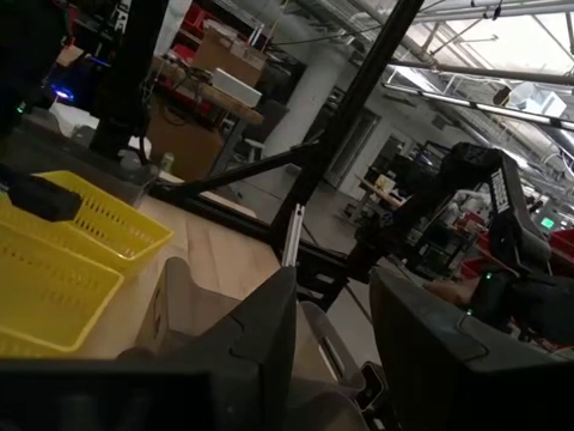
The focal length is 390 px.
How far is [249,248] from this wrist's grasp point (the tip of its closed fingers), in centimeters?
64.1

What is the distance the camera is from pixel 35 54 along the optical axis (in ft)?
0.864

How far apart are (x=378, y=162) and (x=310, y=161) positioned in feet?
14.029

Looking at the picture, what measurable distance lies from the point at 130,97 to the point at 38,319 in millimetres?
369

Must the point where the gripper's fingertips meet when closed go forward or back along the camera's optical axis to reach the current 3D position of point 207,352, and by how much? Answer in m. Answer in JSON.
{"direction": "back", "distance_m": 0.048}

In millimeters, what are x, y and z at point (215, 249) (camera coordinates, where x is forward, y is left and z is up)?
(656, 119, -58)

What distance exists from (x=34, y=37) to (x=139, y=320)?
27.3 centimetres

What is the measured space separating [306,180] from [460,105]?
15.244 ft

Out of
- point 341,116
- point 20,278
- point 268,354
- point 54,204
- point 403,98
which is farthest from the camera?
point 403,98

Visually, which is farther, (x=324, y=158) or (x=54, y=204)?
(x=324, y=158)

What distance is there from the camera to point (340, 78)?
4.963 meters

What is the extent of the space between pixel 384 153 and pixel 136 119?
452.9cm

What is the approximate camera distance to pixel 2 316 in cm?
32.5

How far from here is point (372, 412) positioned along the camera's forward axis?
0.436 metres

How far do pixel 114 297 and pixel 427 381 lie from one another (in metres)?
0.415

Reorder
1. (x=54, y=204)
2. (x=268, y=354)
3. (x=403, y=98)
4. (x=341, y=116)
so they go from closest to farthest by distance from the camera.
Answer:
(x=268, y=354)
(x=54, y=204)
(x=341, y=116)
(x=403, y=98)

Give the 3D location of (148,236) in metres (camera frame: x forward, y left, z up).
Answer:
(0.483, 0.170, -0.026)

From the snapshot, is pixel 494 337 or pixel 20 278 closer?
pixel 494 337

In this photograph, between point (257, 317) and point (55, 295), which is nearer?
point (257, 317)

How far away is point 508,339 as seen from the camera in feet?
0.207

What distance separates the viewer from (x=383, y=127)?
15.973ft

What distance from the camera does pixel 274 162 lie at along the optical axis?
751 mm

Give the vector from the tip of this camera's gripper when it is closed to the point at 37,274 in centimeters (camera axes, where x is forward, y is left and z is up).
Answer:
(25.1, 24.3, -3.4)

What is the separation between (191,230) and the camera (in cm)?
67.7

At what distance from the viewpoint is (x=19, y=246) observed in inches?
13.73

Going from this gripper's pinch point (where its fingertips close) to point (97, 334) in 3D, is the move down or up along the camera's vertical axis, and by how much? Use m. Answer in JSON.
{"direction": "down", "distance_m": 0.090}

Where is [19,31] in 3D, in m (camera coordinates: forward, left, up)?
(0.246, 0.166, 0.114)
